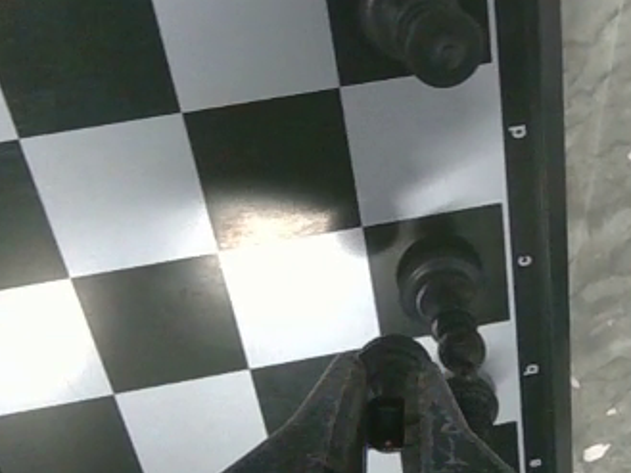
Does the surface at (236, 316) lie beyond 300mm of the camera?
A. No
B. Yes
A

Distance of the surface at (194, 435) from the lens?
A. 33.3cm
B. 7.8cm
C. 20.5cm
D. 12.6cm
C

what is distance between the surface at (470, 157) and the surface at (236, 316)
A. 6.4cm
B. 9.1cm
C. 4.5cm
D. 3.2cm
A

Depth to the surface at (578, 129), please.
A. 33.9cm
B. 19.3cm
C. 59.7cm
B

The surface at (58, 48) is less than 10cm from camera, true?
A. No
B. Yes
A

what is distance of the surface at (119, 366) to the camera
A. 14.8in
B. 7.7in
B

